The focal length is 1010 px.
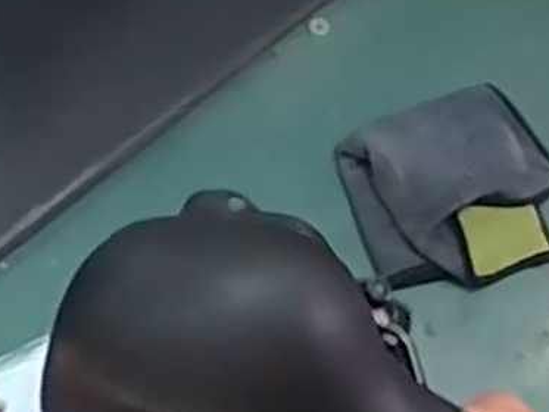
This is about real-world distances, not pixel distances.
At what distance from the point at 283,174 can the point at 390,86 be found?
0.15m

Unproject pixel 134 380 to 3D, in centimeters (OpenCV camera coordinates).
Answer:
(-6.1, 7.6, 43.8)

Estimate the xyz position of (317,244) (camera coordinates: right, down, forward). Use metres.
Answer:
(0.018, 0.016, 0.426)

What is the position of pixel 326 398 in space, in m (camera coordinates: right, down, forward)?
(0.022, 0.084, 0.445)

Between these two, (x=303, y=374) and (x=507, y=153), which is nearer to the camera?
(x=303, y=374)

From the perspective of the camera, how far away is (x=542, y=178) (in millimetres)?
836

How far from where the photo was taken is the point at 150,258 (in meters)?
0.42

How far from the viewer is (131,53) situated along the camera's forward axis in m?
0.93

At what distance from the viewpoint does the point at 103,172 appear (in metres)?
0.81

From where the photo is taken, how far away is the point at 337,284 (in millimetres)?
427

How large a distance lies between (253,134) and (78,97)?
19.1 centimetres

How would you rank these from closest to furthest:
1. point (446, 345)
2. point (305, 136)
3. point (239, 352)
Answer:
point (239, 352), point (446, 345), point (305, 136)

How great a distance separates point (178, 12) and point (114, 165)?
0.613 ft

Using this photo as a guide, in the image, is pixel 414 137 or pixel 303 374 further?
pixel 414 137

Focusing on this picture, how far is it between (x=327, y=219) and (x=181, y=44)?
22.8cm

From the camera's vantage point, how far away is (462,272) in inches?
31.20

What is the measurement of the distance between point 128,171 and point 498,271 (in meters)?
0.30

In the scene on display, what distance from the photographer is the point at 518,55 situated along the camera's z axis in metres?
1.00

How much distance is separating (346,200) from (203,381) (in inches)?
16.26

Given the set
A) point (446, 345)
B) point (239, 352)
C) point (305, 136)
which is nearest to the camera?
point (239, 352)

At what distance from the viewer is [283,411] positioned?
0.45m

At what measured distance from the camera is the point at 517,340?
0.78 meters
